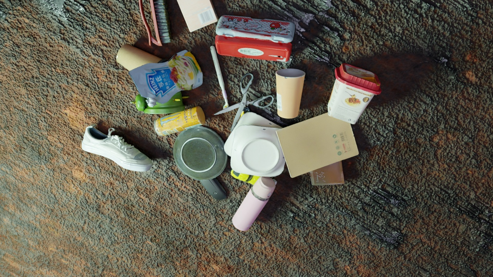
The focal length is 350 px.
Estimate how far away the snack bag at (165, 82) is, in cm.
94.5
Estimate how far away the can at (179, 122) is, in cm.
105.5
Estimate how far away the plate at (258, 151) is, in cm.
102.2
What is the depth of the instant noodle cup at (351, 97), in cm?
92.1
